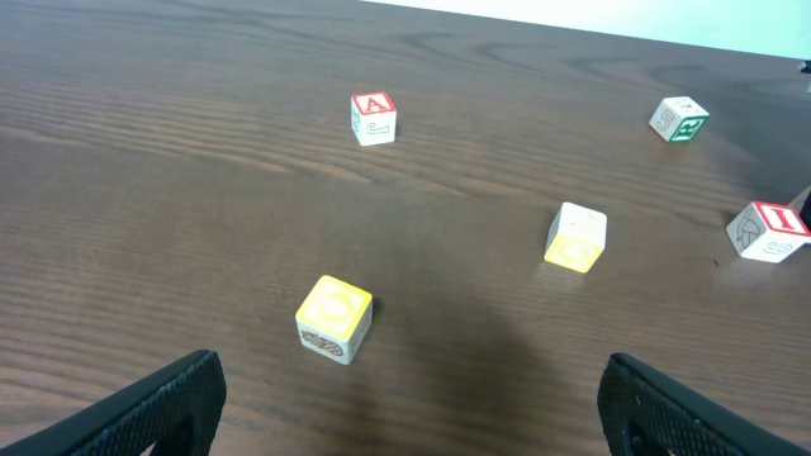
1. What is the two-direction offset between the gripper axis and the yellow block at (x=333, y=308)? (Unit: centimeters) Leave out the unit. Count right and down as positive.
[-3.7, 5.5]
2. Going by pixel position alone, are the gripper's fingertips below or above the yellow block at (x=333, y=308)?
below
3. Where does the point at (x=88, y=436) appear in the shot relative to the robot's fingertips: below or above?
below
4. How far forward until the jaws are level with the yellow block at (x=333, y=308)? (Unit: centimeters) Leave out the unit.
9.8
